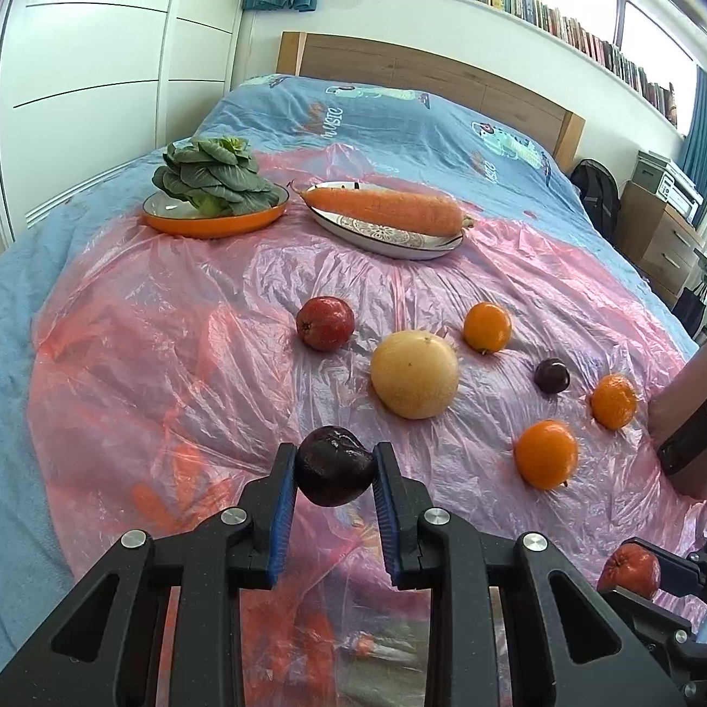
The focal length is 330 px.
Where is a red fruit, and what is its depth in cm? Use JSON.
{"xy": [325, 322], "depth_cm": 19.4}
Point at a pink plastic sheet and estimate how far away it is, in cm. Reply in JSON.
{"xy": [167, 327], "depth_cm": 18.1}
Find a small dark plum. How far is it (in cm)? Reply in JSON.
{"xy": [552, 376], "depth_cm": 20.6}
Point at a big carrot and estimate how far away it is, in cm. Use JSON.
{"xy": [389, 209], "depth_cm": 32.2}
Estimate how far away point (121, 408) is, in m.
0.142
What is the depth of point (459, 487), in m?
0.154
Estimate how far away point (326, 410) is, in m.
0.172
